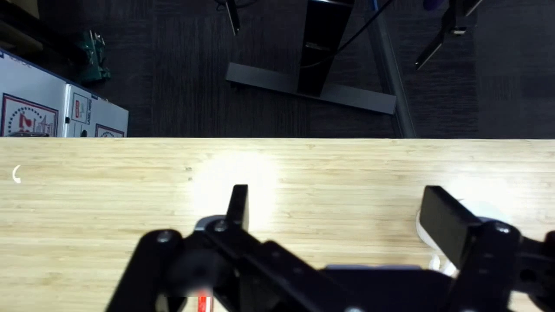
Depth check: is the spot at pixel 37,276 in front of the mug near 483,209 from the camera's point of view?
no

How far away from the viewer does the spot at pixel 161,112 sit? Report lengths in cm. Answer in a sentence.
Measured from the camera, the spot at pixel 161,112 is 127.2 centimeters away.

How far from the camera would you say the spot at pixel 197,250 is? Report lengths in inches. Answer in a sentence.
Seen from the camera, the spot at pixel 197,250 lies at a depth of 4.4 inches.

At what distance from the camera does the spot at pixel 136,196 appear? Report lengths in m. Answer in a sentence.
Relative to the camera, the spot at pixel 136,196 sits at a depth of 0.451 meters.

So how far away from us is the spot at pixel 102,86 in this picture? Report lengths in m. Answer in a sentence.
The distance between the lens and the spot at pixel 102,86 is 1.295 meters.

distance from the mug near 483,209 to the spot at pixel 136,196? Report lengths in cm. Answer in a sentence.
The direct distance between the mug near 483,209 and the spot at pixel 136,196 works out to 43.5 centimeters.

